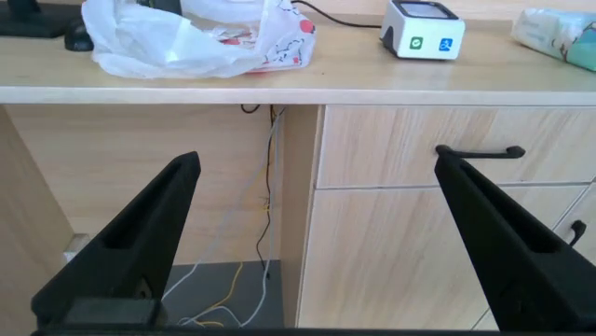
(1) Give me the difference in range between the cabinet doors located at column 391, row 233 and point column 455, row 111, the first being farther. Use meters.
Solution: The cabinet doors located at column 391, row 233 is farther by 0.137 meters.
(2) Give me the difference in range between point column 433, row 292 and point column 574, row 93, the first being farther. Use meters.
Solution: Point column 433, row 292 is farther by 0.266 meters.
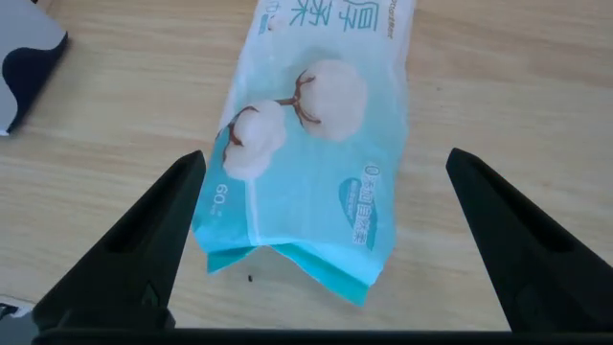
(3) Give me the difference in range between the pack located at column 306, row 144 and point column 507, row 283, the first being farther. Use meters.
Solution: The pack located at column 306, row 144 is farther by 0.080 meters.
